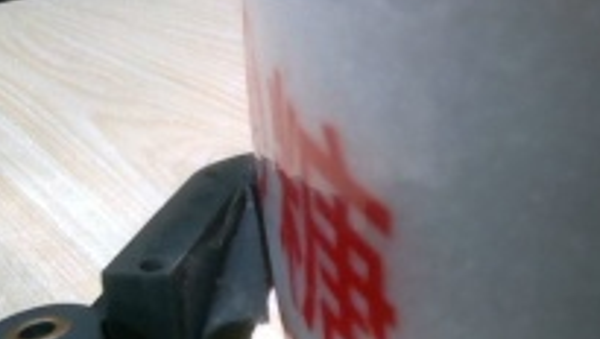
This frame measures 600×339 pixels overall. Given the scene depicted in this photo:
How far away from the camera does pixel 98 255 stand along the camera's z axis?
0.240m

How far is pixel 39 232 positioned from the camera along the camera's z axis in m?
0.259

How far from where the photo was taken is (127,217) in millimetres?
260

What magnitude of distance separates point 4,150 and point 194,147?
93 millimetres

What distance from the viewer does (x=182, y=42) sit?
431 mm

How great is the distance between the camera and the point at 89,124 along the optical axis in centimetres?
33.9

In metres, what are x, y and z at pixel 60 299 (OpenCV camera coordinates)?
(-0.076, 0.042, 0.222)

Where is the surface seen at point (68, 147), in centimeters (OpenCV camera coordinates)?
(-10.5, -1.1, 31.9)

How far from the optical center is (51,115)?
0.355 metres

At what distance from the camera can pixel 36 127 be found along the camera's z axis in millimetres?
345

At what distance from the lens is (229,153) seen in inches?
11.52

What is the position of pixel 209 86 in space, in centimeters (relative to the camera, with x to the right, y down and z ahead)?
(-4.8, -4.6, 36.3)

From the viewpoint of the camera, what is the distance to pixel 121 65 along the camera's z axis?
15.90 inches

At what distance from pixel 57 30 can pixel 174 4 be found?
0.084 metres
